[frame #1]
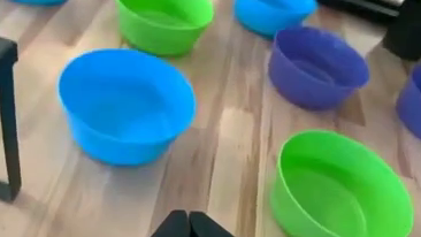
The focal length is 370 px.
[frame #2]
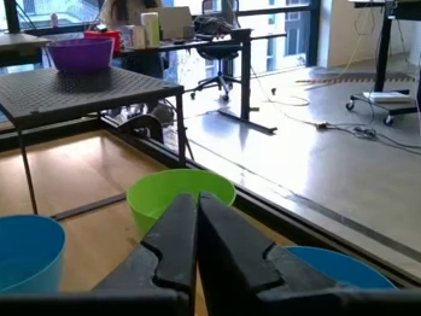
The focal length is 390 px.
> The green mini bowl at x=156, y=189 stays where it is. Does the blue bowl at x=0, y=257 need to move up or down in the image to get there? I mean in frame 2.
up
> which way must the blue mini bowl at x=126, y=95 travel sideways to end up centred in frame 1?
right
